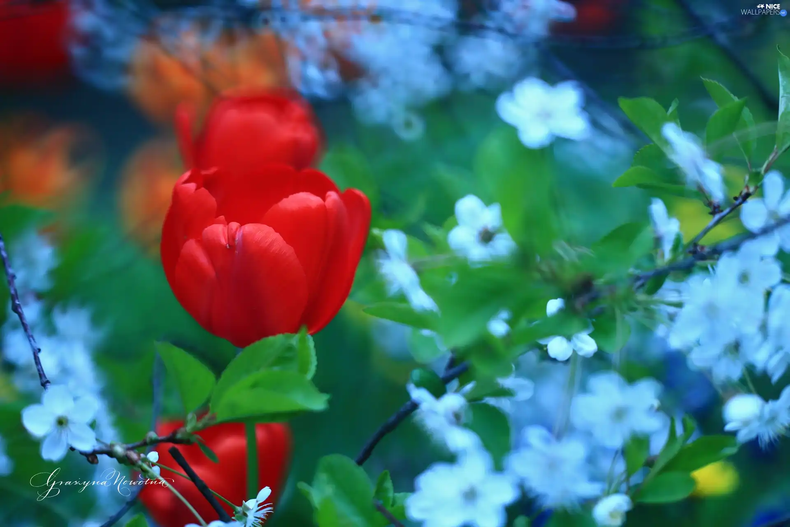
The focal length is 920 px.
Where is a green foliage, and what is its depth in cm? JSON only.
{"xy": [270, 381], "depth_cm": 23.7}
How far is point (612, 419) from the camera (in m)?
0.225
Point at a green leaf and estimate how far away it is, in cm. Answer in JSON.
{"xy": [521, 188], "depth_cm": 21.5}
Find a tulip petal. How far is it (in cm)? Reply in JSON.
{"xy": [340, 255], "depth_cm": 27.7}
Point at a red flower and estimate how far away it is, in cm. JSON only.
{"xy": [263, 250], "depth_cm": 26.2}
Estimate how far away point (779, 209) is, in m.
0.241
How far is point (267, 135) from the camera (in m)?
0.366
